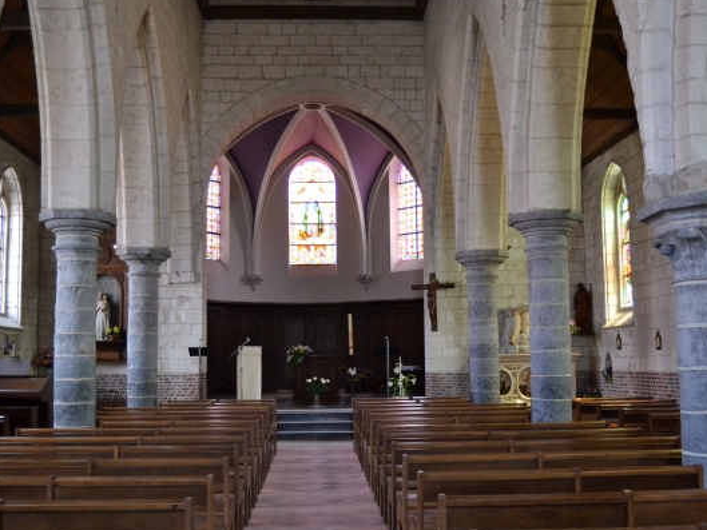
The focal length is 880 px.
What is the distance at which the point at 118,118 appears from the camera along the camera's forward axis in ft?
33.0

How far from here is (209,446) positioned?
23.5ft

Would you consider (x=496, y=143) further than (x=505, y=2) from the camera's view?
Yes

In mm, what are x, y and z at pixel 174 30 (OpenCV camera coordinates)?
(-2953, -3876, 14429)

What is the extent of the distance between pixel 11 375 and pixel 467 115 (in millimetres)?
8825

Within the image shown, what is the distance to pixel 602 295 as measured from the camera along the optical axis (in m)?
19.0

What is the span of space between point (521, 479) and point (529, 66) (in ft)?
19.0

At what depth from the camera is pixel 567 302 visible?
9.99m

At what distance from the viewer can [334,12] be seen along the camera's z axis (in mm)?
17868

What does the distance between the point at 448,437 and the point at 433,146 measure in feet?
33.6

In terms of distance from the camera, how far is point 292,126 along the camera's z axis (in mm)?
23263

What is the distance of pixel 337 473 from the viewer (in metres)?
11.3

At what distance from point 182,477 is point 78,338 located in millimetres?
4552

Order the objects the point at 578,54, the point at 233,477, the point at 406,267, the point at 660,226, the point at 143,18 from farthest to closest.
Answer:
the point at 406,267 → the point at 143,18 → the point at 578,54 → the point at 233,477 → the point at 660,226

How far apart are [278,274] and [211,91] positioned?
8.66 m

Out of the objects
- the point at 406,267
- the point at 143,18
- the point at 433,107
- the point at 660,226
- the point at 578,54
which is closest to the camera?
the point at 660,226

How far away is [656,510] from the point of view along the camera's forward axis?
430 centimetres

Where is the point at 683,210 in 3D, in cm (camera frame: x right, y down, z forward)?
(220, -37, 590)

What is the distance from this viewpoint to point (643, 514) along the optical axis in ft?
14.1

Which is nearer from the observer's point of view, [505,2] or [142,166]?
[505,2]

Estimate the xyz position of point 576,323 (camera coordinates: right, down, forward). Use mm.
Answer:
(4919, 1298, 19429)

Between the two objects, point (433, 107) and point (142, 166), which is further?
point (433, 107)

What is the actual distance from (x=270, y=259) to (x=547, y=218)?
1622 centimetres
